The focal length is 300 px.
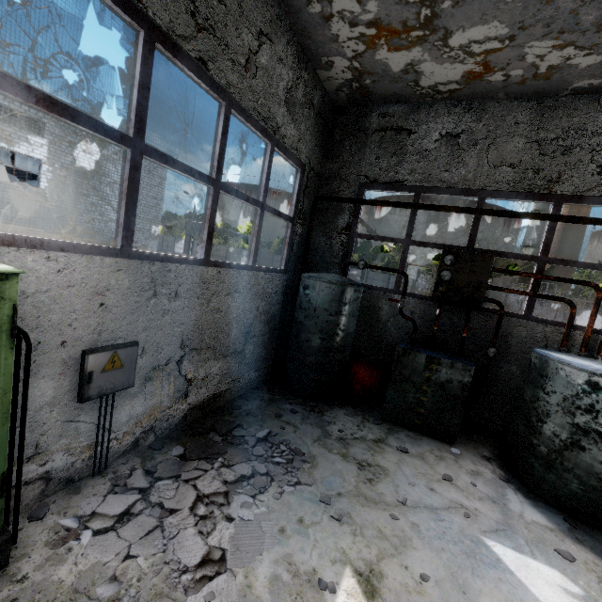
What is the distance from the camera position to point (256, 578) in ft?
9.07

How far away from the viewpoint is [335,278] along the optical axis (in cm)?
632

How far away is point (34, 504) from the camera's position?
3.08 meters

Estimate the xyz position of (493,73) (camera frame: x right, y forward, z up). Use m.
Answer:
(3.50, 5.48, 4.13)

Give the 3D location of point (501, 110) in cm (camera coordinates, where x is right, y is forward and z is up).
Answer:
(407, 610, 386)

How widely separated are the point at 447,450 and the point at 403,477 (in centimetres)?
156

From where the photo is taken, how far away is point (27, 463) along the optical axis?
2.94 meters

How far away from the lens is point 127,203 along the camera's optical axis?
10.9 feet

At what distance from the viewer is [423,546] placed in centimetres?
345

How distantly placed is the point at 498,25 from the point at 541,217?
10.1 ft

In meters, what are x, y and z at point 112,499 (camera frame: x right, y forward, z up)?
(-2.06, 3.29, -2.18)

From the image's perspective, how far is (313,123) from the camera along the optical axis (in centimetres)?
670

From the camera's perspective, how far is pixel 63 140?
2216 centimetres

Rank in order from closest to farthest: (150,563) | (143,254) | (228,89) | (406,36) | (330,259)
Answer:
(150,563) → (143,254) → (228,89) → (406,36) → (330,259)

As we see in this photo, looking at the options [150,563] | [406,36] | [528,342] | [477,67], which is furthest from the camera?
[528,342]

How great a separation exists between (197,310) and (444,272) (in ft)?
16.1

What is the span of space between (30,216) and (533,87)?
103 ft

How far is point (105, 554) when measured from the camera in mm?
2730

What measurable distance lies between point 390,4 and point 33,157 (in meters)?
26.5

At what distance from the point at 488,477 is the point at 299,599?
3.91 metres

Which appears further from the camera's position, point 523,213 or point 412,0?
point 523,213

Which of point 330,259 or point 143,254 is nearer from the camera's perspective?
point 143,254

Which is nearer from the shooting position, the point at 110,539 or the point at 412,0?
the point at 110,539
